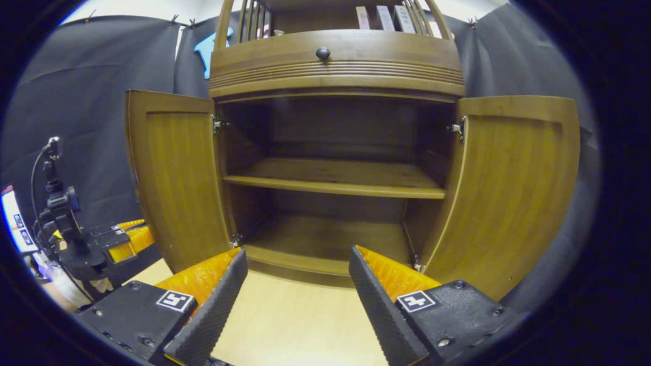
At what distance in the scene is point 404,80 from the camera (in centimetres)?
32.0

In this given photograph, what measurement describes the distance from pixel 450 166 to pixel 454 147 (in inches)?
1.97

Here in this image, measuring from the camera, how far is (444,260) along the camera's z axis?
364 millimetres

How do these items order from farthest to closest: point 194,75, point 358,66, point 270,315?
1. point 194,75
2. point 270,315
3. point 358,66

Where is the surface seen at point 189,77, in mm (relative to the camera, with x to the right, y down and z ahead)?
(-749, -681, 786)

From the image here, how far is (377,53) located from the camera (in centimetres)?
31.0

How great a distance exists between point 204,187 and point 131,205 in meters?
0.771

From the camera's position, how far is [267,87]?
368 mm

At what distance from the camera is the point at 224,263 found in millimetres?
118

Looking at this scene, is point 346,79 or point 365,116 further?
point 365,116

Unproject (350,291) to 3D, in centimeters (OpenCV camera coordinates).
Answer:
(9.3, 39.3, 55.6)

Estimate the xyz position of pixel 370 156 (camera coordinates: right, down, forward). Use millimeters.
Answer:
(176, -114, 753)

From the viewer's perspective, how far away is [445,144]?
1.337 feet

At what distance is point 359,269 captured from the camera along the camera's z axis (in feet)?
0.423

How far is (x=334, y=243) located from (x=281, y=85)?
59.1 cm

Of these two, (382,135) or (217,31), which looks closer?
(217,31)

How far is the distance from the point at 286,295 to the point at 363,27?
101.3 centimetres

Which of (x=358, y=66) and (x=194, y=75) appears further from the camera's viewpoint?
(x=194, y=75)

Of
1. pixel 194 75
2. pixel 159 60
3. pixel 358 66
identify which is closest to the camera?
pixel 358 66

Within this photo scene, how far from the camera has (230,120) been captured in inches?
19.15

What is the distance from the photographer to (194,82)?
0.830 m

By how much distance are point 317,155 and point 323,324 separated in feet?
2.202

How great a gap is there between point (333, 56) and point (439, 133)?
0.328 metres
